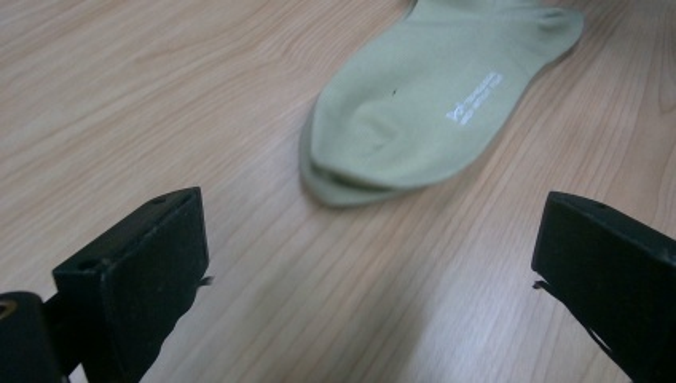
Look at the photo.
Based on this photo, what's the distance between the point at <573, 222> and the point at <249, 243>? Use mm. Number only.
105
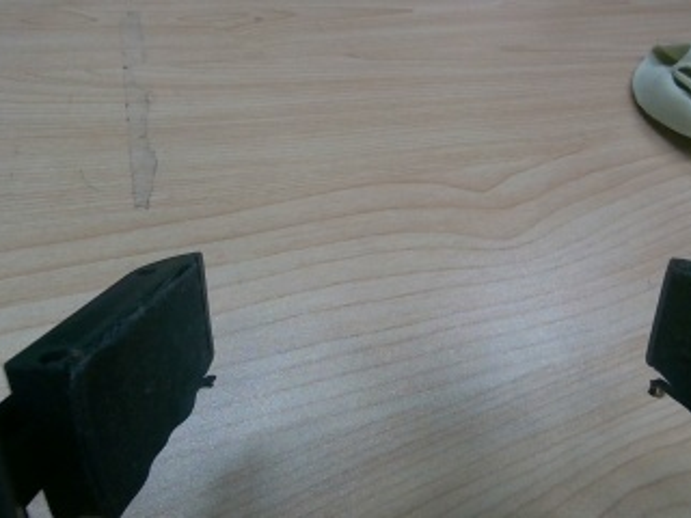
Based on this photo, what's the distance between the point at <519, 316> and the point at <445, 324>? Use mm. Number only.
24
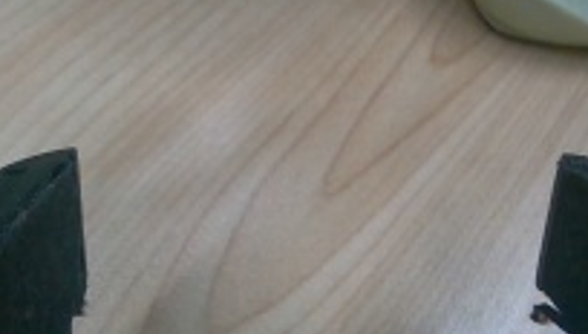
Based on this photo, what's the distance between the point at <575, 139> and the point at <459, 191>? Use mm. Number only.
35
